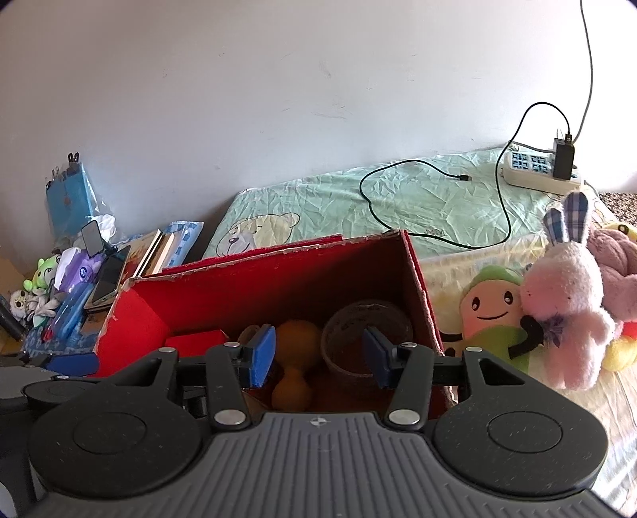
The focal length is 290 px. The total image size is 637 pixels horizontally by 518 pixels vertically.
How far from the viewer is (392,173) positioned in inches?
22.90

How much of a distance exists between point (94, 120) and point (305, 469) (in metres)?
0.872

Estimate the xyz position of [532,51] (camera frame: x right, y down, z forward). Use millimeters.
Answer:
(464, -450, 398)

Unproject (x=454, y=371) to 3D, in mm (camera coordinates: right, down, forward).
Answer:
(43, 36, 84)

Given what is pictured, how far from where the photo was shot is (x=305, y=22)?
43.4 cm

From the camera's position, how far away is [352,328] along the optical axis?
298mm

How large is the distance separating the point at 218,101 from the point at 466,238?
548 millimetres

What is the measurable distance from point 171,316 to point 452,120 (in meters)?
0.630

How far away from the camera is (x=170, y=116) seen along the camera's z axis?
0.565 m

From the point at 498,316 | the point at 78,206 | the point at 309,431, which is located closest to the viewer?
the point at 309,431

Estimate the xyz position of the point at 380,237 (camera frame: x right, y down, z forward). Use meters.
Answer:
(0.051, -0.017, 0.244)

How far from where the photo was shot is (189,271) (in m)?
0.274

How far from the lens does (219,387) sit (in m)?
0.068

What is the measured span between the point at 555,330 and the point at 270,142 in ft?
1.994

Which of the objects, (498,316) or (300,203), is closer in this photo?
(498,316)

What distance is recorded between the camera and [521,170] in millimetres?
436

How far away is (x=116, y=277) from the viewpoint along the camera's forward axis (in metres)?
0.503

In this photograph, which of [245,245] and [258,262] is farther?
[245,245]

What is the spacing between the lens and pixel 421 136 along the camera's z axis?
1.893 feet

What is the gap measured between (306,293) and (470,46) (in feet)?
1.894

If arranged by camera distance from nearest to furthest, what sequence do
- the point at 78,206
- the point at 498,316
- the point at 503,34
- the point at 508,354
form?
the point at 508,354 < the point at 498,316 < the point at 503,34 < the point at 78,206

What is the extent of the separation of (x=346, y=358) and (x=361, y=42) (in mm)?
544

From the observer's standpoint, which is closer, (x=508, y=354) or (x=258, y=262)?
(x=508, y=354)
